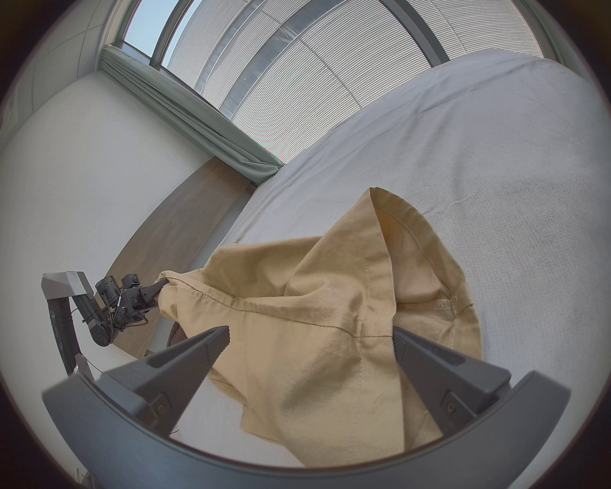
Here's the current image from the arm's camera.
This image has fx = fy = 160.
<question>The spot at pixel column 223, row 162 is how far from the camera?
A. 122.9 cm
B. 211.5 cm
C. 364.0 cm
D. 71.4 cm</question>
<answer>A</answer>
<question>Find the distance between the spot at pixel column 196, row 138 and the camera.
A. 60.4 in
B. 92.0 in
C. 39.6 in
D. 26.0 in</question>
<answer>C</answer>
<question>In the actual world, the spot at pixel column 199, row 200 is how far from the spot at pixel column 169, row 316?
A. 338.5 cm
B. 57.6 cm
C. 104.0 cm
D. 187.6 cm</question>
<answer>C</answer>
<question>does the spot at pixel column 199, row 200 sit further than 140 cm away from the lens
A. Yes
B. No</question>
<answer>B</answer>
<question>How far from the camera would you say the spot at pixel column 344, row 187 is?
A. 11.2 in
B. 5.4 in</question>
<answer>A</answer>
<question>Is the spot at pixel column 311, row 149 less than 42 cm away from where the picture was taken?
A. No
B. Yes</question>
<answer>A</answer>
